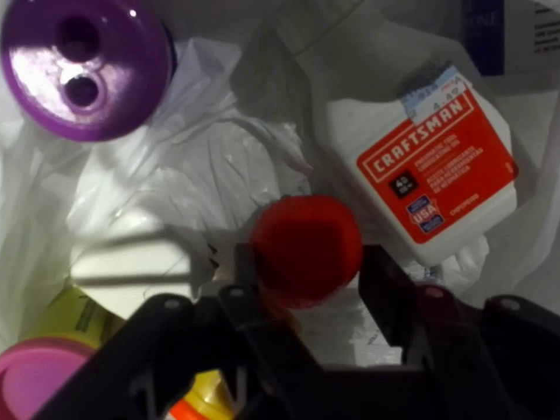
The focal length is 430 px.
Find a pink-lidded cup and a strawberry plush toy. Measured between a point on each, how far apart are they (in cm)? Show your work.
Pink-lidded cup: pixel (37, 379), depth ≈ 15.3 cm
Strawberry plush toy: pixel (318, 233), depth ≈ 15.7 cm
Offset across the image ≈ 11.4 cm
Depth offset = 15.7 - 15.3 = 0.4 cm
Distance = √(offset across the image² + depth offset²) = √(11.4² + 0.4²) = 11.4 cm
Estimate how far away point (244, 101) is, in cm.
17.0
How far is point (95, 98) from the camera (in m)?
0.117
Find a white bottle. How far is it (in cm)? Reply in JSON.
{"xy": [440, 168], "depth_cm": 15.5}
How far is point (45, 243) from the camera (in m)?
0.179
